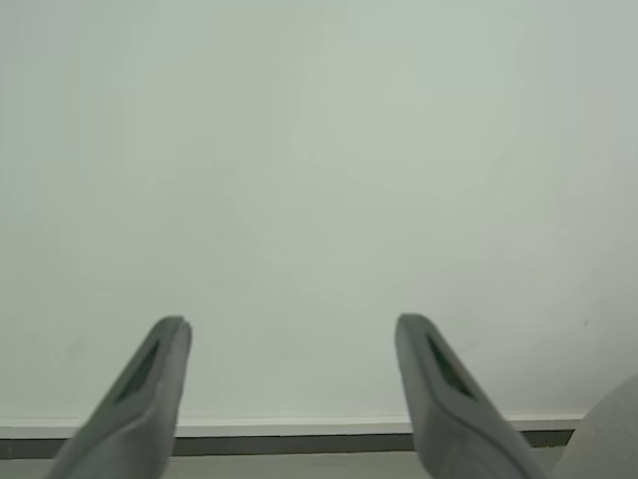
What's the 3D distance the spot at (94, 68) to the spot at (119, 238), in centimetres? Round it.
~19cm
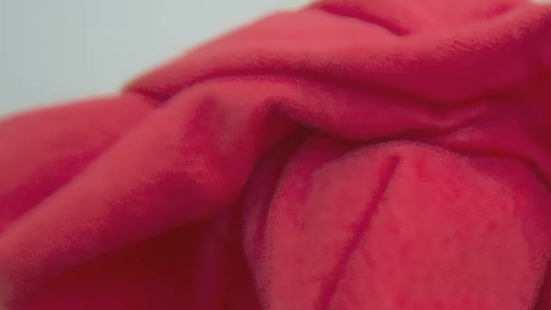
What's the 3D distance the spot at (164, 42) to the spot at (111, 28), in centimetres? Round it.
~4cm
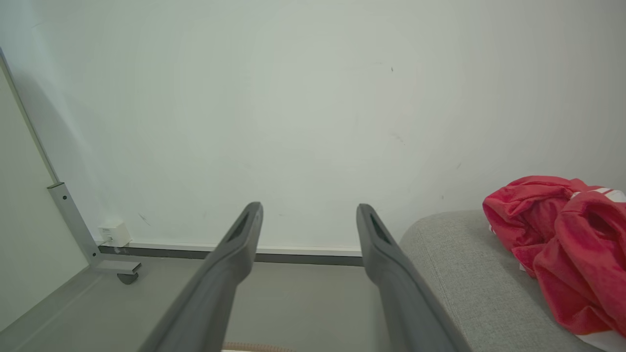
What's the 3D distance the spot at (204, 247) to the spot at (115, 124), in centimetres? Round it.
~50cm
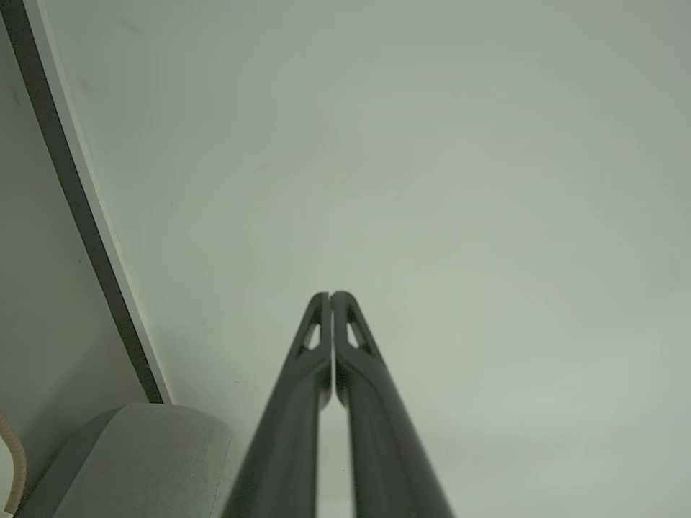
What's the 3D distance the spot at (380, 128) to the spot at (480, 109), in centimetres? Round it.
~16cm
